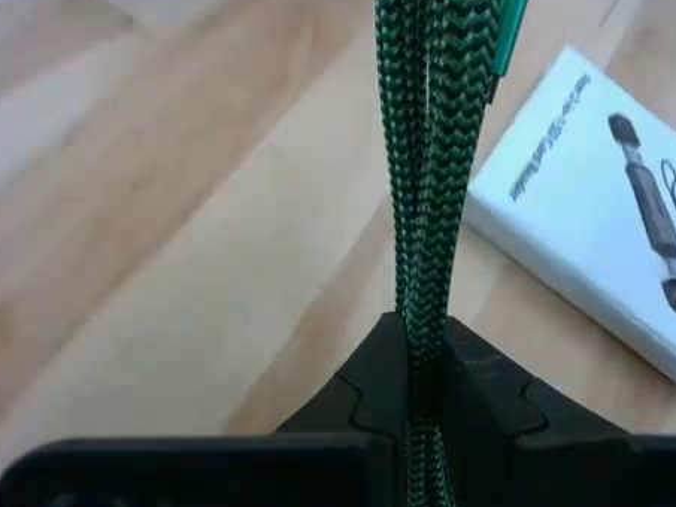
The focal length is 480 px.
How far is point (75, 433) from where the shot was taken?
122 mm

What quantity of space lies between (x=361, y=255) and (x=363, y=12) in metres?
0.10

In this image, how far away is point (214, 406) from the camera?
13.0 centimetres

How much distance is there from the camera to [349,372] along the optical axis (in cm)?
7.6

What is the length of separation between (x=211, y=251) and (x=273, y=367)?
0.124 feet

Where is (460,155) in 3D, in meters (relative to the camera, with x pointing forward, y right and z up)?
(0.075, 0.019, 0.015)

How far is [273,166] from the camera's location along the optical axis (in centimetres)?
15.4

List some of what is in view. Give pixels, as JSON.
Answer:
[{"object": "green braided cable", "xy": [420, 157]}]

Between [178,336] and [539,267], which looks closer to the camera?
[178,336]

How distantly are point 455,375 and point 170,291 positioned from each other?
0.09 m

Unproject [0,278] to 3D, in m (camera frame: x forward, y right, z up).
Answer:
(0.128, -0.085, -0.006)

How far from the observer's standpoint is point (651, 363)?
158mm

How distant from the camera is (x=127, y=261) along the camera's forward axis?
0.446 feet

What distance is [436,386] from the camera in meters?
0.09

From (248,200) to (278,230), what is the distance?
0.042 ft

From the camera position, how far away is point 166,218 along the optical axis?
0.465ft

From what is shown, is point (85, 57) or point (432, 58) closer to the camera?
point (432, 58)

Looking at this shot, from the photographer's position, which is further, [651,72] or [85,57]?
[651,72]
